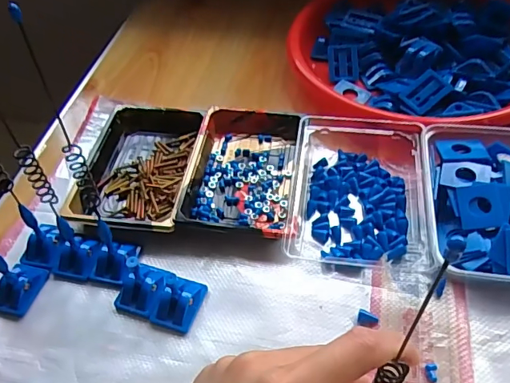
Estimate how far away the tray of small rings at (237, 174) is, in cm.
45.6
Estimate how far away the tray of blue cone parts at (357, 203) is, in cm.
43.2
